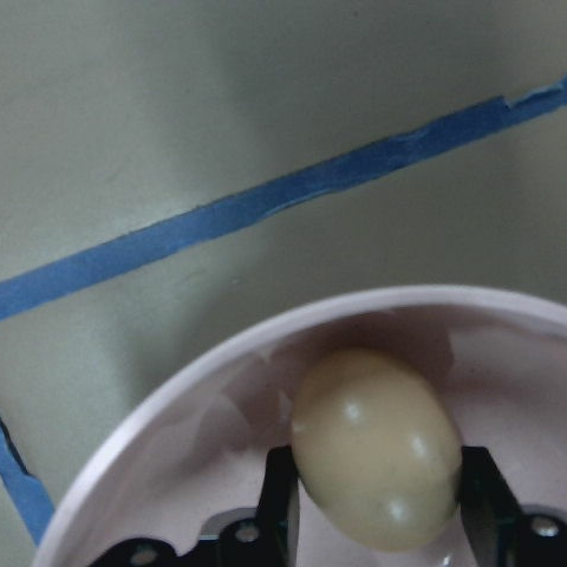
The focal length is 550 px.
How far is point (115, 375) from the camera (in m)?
0.159
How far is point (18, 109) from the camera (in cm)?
14.6
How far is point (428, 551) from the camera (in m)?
0.168
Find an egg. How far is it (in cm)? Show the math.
Pixel: (377, 442)
Opposite edges: (292, 450), (460, 450)
Span in pixels = 460 - 292 = 168 px
True span ≈ 4.4 cm
Distance = focal length × true span / span in pixels = 550 × 4.4 / 168 = 14.4 cm
